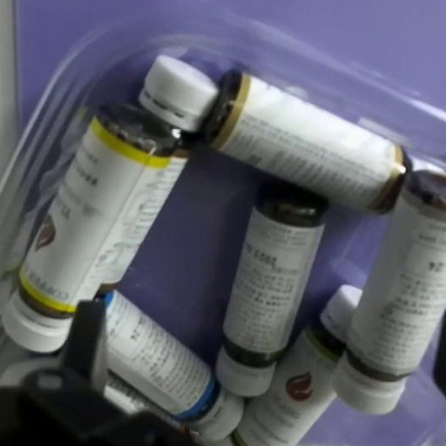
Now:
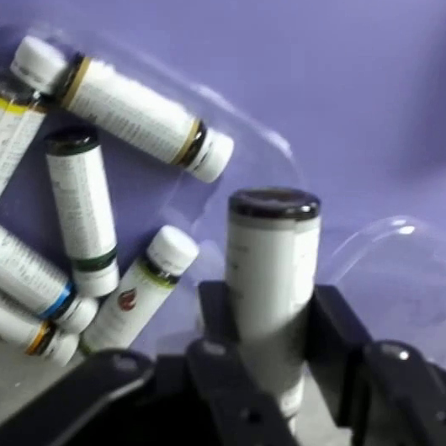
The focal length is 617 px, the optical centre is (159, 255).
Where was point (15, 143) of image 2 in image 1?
[150, 202]
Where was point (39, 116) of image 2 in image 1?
[179, 162]
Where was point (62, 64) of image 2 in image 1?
[212, 90]
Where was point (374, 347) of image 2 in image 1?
on the gripper
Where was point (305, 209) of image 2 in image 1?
moved
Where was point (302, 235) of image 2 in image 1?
moved
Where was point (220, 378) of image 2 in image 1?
on the gripper
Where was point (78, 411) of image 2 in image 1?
on the gripper
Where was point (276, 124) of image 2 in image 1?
out of view
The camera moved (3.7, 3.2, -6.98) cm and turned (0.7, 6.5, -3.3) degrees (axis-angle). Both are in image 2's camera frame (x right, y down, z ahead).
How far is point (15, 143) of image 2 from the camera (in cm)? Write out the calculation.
In image 1: (150, 202)
Lens distortion: small
Without the rotation = (150, 202) rotated by (-0.7, -6.5, 3.3) degrees = (83, 207)
Parallax in x = 83 - 15 = 68 px
Pixels from centre = 83 - 159 = -76 px
Depth = (focal length * move right - pixels from centre * move ahead) / parallax = (617 * 3.7 - (-76) * (-6.98)) / 68 = (2282.9 - 530.48) / 68 = 1752.42 / 68 = 25.8 cm
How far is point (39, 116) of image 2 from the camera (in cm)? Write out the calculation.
In image 1: (179, 162)
Lens distortion: small
Without the rotation = (179, 162) rotated by (-0.7, -6.5, 3.3) degrees = (114, 169)
Parallax in x = 114 - 39 = 75 px
Pixels from centre = 114 - 159 = -45 px
Depth = (focal length * move right - pixels from centre * move ahead) / parallax = (617 * 3.7 - (-45) * (-6.98)) / 75 = (2282.9 - 314.1) / 75 = 1968.8 / 75 = 26.3 cm
